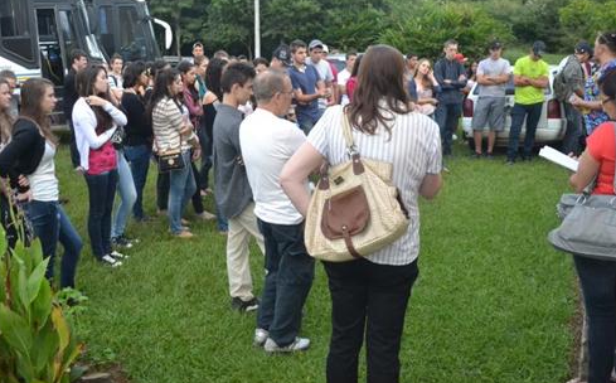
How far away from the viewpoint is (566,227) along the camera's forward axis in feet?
10.5

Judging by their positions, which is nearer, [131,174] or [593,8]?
[131,174]

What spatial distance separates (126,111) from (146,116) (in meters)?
0.20

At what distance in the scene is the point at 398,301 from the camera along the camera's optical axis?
2.86 meters

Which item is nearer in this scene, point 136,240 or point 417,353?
point 417,353

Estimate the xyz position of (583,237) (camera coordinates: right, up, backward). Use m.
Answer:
(1.28, -0.21, -3.12)

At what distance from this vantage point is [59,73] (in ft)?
47.5

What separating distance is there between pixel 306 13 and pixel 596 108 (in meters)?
27.8

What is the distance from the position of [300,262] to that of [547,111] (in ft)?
22.6

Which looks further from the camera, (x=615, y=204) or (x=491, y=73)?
(x=491, y=73)

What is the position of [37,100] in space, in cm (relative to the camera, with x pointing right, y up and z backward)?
(-174, 59, -431)

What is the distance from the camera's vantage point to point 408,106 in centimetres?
276

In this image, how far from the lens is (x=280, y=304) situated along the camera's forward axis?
13.3 ft

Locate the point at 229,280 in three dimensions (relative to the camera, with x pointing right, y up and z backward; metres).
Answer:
(-0.56, -0.63, -4.81)

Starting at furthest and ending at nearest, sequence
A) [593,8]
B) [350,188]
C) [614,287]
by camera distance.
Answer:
[593,8]
[614,287]
[350,188]

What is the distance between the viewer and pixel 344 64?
14.7m

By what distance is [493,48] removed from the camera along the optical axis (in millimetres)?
9764

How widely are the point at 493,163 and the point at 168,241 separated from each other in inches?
211

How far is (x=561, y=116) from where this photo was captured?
31.9 ft

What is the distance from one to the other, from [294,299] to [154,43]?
14181 millimetres

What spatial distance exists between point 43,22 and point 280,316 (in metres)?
12.1

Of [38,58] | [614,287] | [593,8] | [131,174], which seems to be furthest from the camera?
[593,8]

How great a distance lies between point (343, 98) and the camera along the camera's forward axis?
951cm
